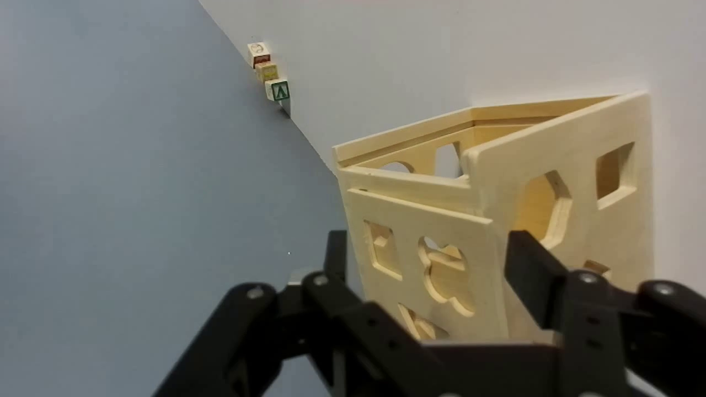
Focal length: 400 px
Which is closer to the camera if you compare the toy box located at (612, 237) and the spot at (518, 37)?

The toy box located at (612, 237)

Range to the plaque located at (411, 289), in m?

Roughly 0.25 meters

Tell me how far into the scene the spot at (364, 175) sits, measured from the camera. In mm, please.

Roughly 264 millimeters

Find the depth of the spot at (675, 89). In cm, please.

Roughly 22 centimeters

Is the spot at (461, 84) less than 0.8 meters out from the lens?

Yep

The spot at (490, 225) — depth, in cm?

Roughly 18 centimeters

